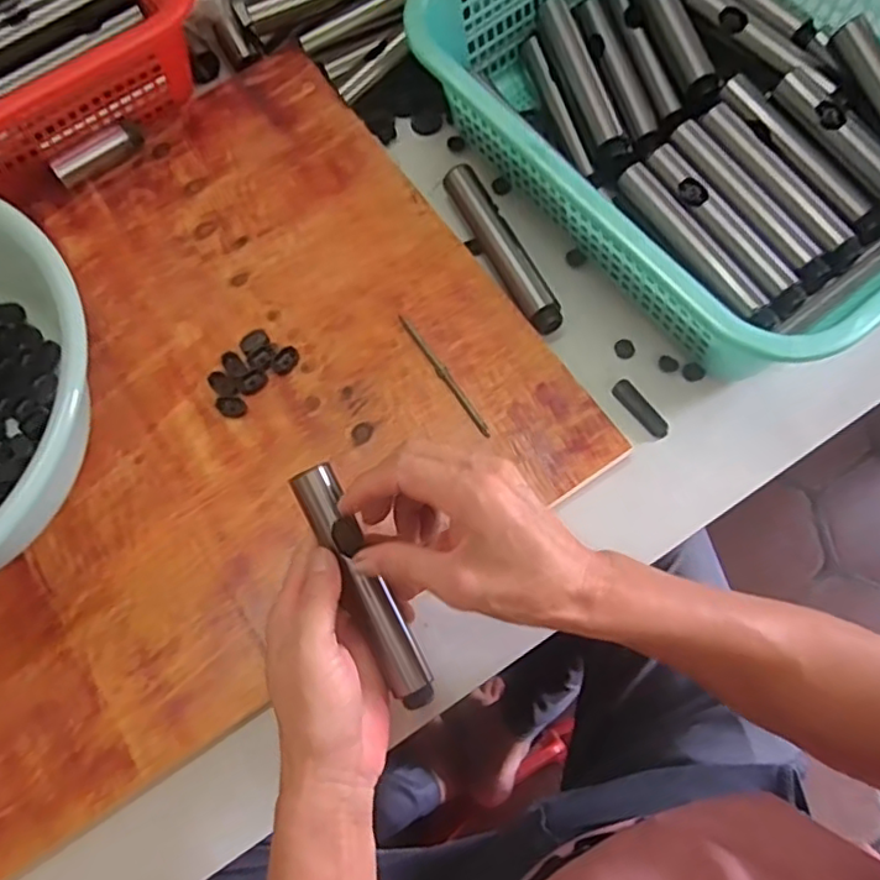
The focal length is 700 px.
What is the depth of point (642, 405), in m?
0.499
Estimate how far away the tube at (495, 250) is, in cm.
52.9
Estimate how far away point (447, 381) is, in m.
0.502
